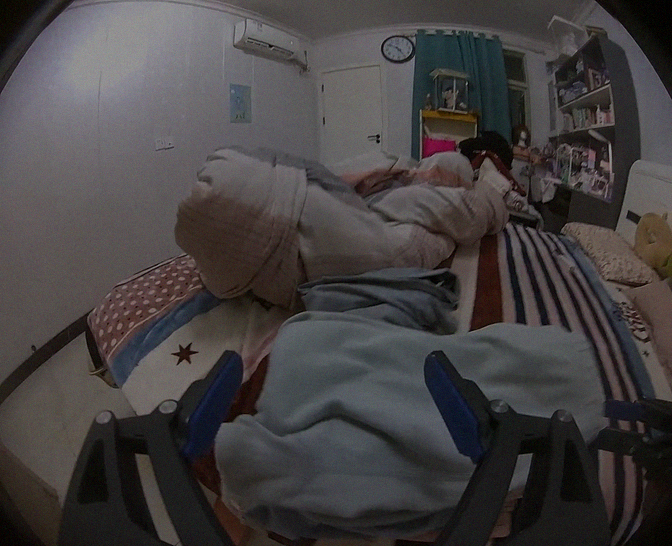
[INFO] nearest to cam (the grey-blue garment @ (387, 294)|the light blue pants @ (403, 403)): The light blue pants.
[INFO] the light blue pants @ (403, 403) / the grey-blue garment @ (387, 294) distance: 22.6 cm.
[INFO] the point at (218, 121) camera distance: 181.5 cm.
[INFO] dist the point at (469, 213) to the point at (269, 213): 61.2 cm.
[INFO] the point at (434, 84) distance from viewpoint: 205.9 cm.
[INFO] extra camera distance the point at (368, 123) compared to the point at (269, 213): 238.9 cm.
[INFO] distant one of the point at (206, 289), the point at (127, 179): The point at (127, 179).
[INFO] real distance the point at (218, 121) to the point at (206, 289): 206.1 cm.
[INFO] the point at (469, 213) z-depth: 69.5 cm.
